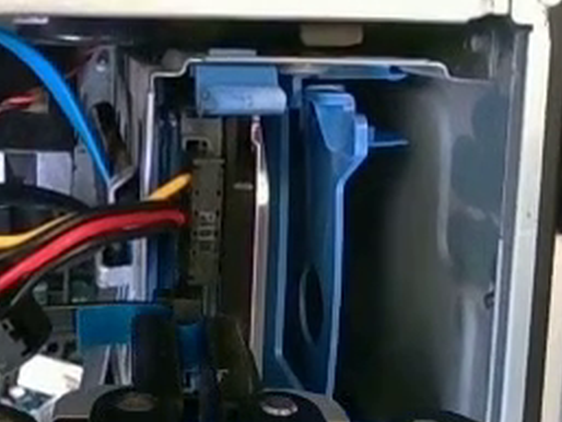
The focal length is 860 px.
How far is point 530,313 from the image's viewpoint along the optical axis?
178mm

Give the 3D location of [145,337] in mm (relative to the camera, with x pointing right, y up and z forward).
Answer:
(-22, -20, 141)

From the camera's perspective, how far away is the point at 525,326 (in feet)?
0.58

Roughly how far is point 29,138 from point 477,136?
10.6cm

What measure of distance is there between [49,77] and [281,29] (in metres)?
0.06

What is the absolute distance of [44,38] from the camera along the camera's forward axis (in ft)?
0.59

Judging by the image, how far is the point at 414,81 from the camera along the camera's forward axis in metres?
0.21

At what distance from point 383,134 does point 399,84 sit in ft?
0.04

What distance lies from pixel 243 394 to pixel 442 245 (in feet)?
0.32

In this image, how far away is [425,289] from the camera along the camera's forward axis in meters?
0.22

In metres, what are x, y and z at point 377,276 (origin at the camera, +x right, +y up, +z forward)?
(0.024, -0.017, 0.240)

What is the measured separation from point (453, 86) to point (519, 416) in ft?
0.23

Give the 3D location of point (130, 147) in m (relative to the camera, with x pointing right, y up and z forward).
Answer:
(-0.038, 0.016, 0.218)

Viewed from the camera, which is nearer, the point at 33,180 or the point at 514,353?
the point at 514,353

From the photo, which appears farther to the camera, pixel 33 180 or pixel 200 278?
pixel 33 180

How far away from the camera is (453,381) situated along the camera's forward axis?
0.21 m

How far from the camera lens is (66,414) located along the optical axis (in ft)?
0.36

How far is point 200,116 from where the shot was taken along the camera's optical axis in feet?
0.56

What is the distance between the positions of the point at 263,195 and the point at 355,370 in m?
0.09

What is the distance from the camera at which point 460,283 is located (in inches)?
8.05
